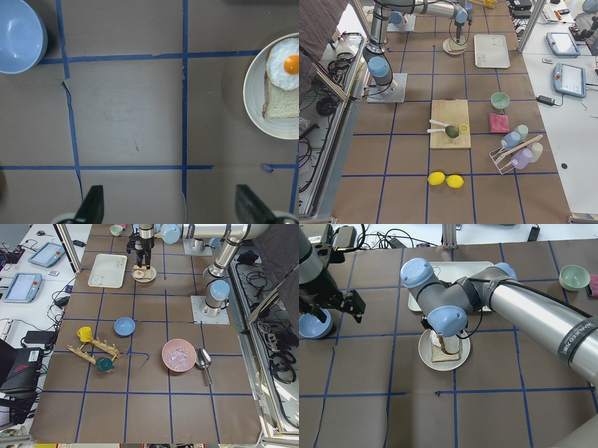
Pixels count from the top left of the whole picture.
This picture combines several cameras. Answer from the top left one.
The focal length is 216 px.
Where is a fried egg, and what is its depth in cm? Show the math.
Pixel: (285, 67)
Edge pixels: (282, 40), (282, 88)
Size in pixels = 88 - 40 = 48 px
Actual size ≈ 8.7 cm
Distance = focal length * actual size / size in pixels = 216 * 8.7 / 48 = 39.1 cm
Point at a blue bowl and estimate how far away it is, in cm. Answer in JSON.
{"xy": [19, 35], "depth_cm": 43.4}
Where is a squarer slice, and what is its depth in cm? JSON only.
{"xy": [282, 102], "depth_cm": 41.9}
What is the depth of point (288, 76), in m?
0.397
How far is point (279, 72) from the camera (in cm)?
39.7
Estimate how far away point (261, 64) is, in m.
0.415
